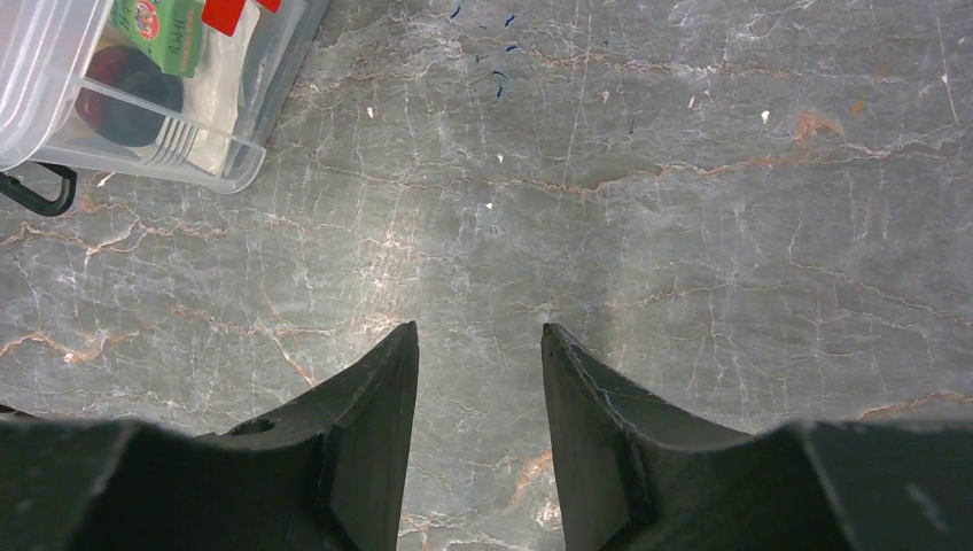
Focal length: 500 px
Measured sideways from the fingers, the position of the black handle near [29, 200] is 18.8 centimetres to the left.
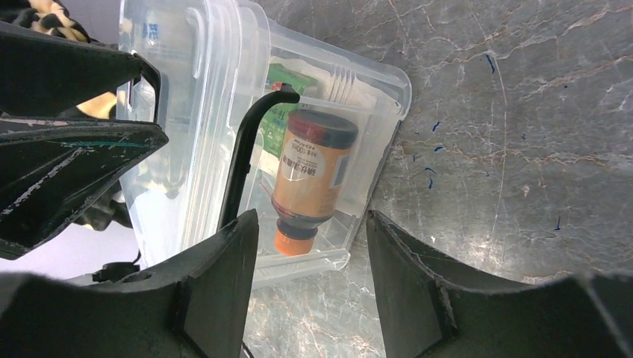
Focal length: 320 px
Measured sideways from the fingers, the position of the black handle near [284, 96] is 1.3 centimetres to the left.
